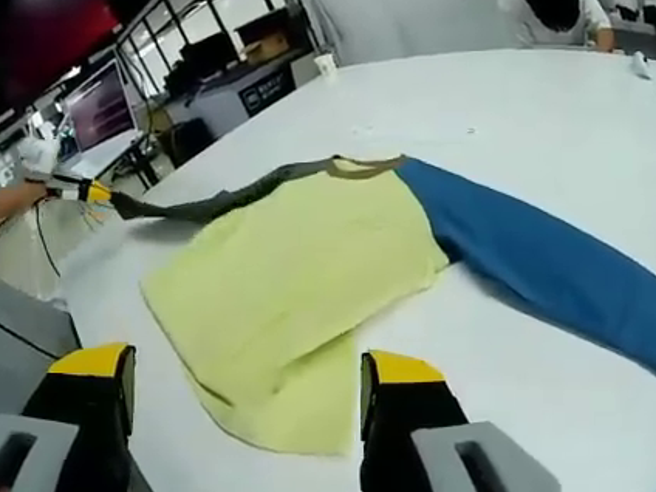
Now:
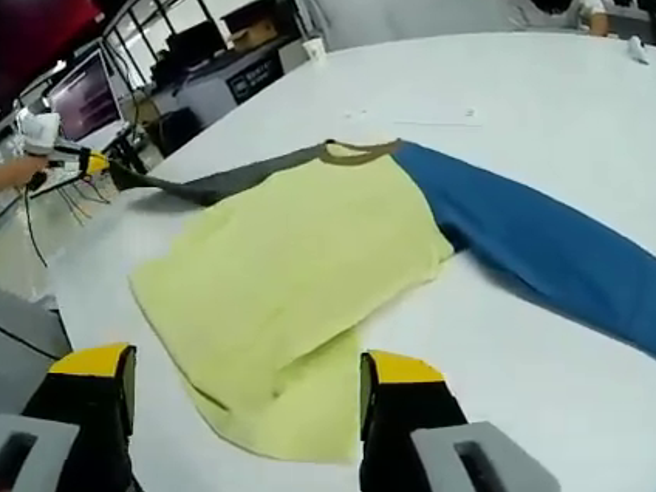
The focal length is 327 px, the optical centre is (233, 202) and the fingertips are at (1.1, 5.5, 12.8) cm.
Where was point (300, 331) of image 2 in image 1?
[301, 334]
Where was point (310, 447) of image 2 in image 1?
[306, 441]
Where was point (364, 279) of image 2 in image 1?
[362, 286]
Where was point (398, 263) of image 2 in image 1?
[395, 273]
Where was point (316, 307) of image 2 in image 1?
[316, 311]
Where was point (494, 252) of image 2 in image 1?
[487, 264]
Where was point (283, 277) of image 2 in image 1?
[287, 284]
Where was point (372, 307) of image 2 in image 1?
[368, 312]
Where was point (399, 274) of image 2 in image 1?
[396, 282]
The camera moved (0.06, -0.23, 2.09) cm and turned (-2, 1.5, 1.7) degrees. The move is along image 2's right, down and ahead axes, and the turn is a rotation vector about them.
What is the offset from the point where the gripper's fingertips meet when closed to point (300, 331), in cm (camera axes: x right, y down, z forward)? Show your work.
Same point in image 1: (301, 334)
Lens distortion: small
Corrected for the turn = (301, 334) rotated by (2, -1.5, -1.7) degrees = (295, 318)
Parallax in y = 318 − 331 = -13 px
Pixels from centre = 318 − 202 = 116 px
Depth = (focal length × move down − pixels from centre × move ahead) / parallax = (327 × (-0.23) − 116 × 2.09) / (-13) = (-75.21 − 242.44) / (-13) = -317.65 / (-13) = 24.4 cm
Right of the camera ≈ 5.4 cm
Down from the camera ≈ 10.4 cm
From the fingertips = (right, down, depth) − fingertips = (5.4, 10.4, 24.4) − (1.1, 5.5, 12.8) = (4.3, 4.9, 11.6) cm
If I closed now, would that point be between the fingertips? no
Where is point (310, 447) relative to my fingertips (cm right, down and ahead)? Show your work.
Same point in image 1: (306, 441)
Lens distortion: too large to triangulate
Depth ≈ 17.1 cm
Right of the camera ≈ 5.2 cm
Down from the camera ≈ 16.6 cm
From the fingertips = (right, down, depth) − fingertips = (5.2, 16.6, 17.1) − (1.1, 5.5, 12.8) = (4.1, 11.1, 4.3) cm
If I closed now, would that point be between the fingertips? no
